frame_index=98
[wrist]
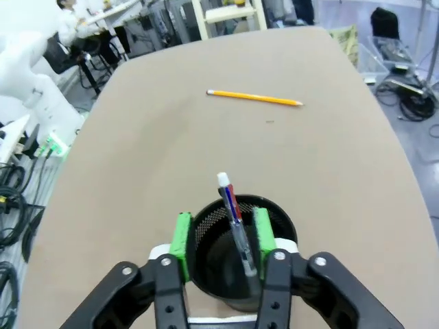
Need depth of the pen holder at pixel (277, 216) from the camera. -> 6.9 inches from the camera.
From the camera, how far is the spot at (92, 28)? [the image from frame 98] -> The depth is 80.9 inches.
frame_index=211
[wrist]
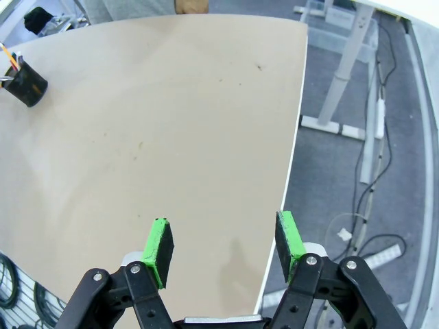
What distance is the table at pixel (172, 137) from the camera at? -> Maybe 14.4 inches.
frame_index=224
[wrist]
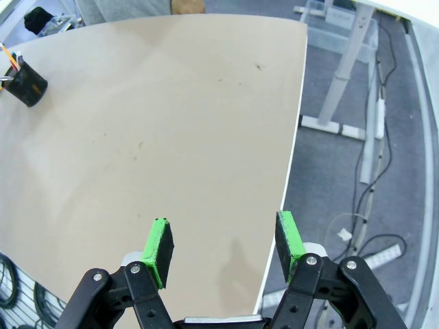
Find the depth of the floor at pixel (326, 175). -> Around 46.8 inches.
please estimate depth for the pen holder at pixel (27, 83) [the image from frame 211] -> Around 16.2 inches.
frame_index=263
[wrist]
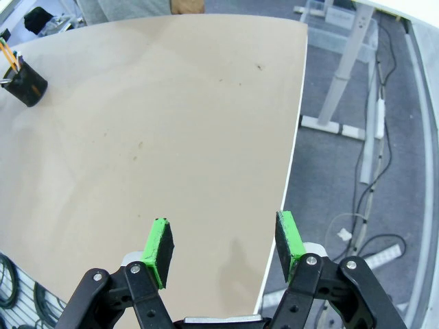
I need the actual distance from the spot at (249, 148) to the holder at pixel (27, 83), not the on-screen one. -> Roughly 19.9 inches.
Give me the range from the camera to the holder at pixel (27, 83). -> Looks like 16.3 inches.
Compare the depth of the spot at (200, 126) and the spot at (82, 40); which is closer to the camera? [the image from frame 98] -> The spot at (200, 126) is the nearer one.
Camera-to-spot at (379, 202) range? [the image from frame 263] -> The spot at (379, 202) sits about 43.2 inches away.
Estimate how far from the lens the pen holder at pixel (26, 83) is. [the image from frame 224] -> It's roughly 16.1 inches from the lens.
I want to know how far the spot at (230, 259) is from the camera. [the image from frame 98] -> About 8.0 inches from the camera.
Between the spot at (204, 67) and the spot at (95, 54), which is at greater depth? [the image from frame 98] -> the spot at (95, 54)
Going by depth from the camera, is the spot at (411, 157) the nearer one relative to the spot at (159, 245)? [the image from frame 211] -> no
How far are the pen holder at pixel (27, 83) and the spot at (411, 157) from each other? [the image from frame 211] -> Straight line: 66.7 inches.
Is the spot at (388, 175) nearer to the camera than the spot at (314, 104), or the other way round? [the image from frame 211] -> The spot at (388, 175) sits closer.
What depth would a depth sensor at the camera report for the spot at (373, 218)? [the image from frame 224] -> I'd say 42.5 inches.
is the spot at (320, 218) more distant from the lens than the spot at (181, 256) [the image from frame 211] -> yes
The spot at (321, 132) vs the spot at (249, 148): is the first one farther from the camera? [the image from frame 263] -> yes
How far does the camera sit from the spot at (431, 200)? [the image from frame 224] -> The camera is 40.5 inches from the spot at (431, 200).
